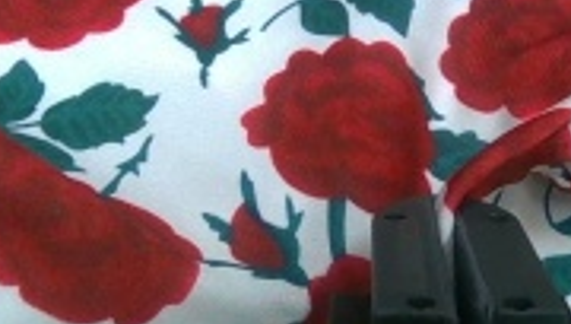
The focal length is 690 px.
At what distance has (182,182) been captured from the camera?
11.5 centimetres

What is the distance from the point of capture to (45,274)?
0.342 ft

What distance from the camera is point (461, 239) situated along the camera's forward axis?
9.2 cm

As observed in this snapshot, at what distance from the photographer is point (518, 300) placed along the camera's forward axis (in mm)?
74

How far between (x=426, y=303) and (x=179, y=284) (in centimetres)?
4.1

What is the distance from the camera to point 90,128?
123 mm

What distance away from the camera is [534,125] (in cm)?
10.9

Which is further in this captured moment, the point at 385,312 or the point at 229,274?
the point at 229,274

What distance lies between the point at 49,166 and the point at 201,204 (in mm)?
24

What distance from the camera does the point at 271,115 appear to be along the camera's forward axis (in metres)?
0.123

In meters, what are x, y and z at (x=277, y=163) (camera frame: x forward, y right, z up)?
(0.117, -0.001, 0.000)

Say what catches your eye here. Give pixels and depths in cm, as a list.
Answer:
- cloth [96,93]: 12.8 cm

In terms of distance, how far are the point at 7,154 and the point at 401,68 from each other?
0.219 ft

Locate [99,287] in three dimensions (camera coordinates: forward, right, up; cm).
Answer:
(10.3, -2.7, -1.8)

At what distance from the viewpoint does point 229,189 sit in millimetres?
114

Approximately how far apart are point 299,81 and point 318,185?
0.075 feet

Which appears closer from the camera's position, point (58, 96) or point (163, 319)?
point (163, 319)

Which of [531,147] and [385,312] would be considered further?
[531,147]
